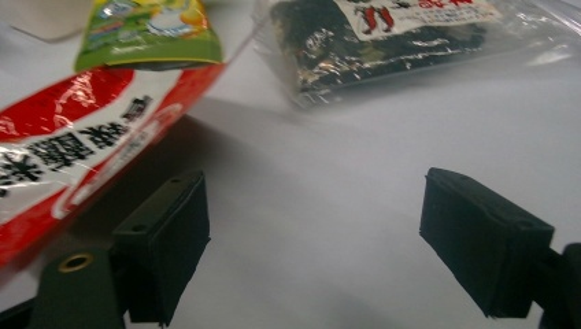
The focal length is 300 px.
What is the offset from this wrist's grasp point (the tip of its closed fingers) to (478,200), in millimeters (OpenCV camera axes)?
(39, 3, -37)

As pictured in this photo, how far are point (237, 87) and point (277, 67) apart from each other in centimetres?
4.1

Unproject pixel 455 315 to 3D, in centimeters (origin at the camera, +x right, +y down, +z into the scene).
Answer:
(7.0, 6.4, 12.4)

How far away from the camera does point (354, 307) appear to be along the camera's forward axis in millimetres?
129

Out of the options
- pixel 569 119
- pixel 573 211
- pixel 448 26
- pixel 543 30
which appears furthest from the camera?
pixel 543 30

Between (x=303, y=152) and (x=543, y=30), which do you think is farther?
(x=543, y=30)

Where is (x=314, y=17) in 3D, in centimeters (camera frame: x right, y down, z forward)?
(2.1, -12.3, 24.9)

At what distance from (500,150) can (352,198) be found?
0.10m

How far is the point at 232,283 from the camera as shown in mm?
141

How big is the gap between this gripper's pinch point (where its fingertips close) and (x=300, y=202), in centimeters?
5.7

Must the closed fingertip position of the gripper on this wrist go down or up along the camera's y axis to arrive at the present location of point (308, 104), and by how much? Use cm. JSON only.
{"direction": "up", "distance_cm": 5.1}

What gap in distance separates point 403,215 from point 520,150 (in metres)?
0.09

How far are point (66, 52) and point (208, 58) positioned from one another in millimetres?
178

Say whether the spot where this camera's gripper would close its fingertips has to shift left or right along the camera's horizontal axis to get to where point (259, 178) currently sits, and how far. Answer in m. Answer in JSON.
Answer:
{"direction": "left", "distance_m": 0.027}

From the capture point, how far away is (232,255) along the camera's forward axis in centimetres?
15.0

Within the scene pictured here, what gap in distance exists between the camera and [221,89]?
24.7cm

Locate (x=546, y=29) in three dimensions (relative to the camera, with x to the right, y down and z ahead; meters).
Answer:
(0.228, -0.120, 0.264)

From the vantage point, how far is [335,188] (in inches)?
6.75

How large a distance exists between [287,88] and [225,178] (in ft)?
0.32

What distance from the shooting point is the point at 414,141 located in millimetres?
190

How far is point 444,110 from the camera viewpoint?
8.13 inches

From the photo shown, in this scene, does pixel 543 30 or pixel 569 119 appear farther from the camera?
pixel 543 30

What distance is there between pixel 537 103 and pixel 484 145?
63 millimetres

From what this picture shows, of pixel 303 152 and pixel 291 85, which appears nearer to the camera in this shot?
pixel 303 152

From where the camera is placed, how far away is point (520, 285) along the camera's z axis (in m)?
0.07

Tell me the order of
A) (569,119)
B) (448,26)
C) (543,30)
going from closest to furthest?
(569,119) < (448,26) < (543,30)

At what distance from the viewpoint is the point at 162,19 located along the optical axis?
26.7 cm
